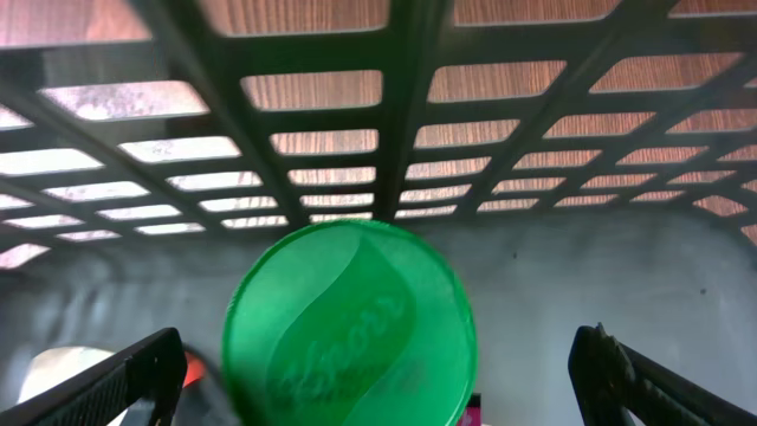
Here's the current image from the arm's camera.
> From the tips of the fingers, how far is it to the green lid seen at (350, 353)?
Around 0.8 centimetres to the green lid seen at (350, 353).
